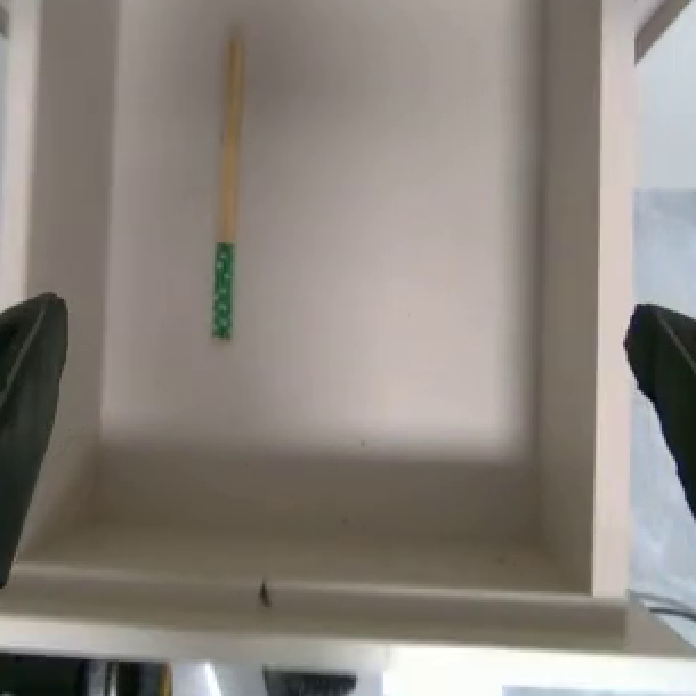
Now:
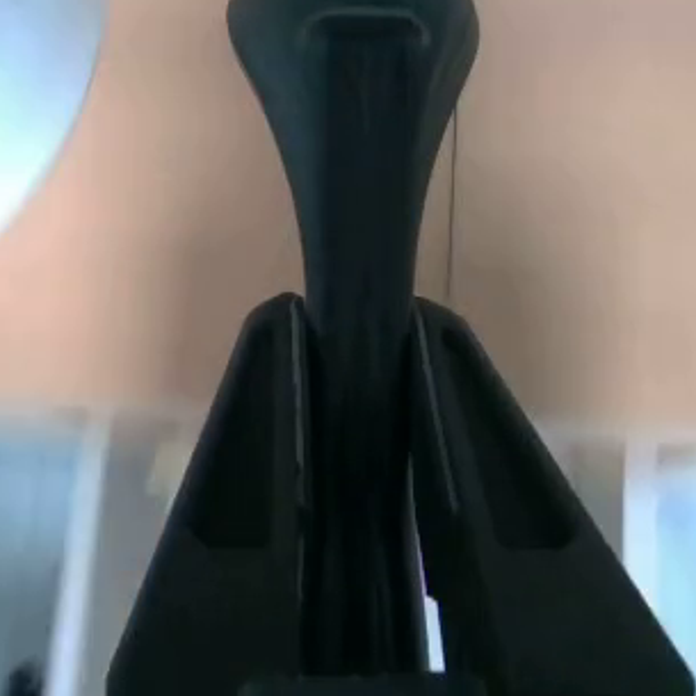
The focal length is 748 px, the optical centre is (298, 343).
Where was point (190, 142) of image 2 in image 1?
out of view
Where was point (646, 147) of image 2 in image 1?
out of view
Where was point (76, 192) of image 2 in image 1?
out of view
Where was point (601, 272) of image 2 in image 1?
out of view
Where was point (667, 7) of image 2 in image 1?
out of view
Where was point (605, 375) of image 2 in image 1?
out of view
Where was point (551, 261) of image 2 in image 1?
out of view
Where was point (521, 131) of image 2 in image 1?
out of view
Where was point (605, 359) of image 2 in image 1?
out of view
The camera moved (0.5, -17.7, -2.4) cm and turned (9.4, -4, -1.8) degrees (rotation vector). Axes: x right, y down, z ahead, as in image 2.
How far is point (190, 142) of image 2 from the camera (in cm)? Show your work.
Same point in image 1: out of view, so can't triangulate
Depth ≈ 21.8 cm
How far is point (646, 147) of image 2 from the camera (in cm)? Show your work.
Same point in image 1: out of view, so can't triangulate
Depth ≈ 19.8 cm
